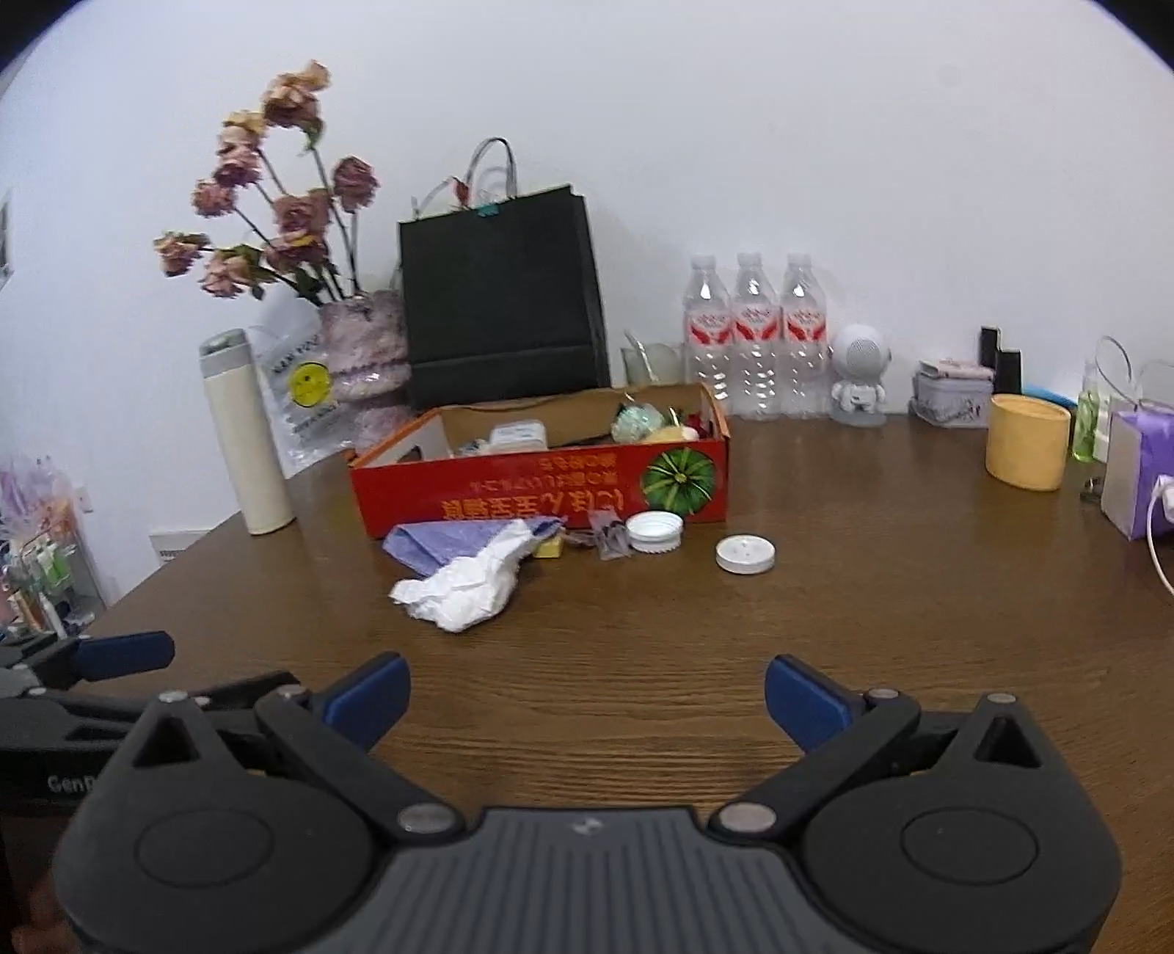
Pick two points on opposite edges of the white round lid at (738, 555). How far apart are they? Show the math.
True span ≈ 4.1 cm
Opposite edges: (715, 555), (775, 555)
Apparent span = 775 - 715 = 60 px
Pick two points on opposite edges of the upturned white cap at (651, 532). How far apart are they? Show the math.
True span ≈ 4.0 cm
Opposite edges: (626, 532), (682, 532)
Apparent span = 682 - 626 = 56 px
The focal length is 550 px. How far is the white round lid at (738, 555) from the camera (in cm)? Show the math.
Distance from the camera = focal length · true span / apparent span = 550 · 4.1 / 60 = 37.6 cm
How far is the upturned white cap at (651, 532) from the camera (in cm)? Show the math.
Distance from the camera = focal length · true span / apparent span = 550 · 4.0 / 56 = 39.3 cm
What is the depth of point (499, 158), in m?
0.632
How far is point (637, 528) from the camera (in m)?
0.402
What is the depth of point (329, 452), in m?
0.825
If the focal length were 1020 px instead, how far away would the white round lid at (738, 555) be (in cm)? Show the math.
Distance from the camera = focal length · true span / apparent span = 1020 · 4.1 / 60 = 69.7 cm
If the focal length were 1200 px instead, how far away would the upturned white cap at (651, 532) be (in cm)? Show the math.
Distance from the camera = focal length · true span / apparent span = 1200 · 4.0 / 56 = 85.7 cm
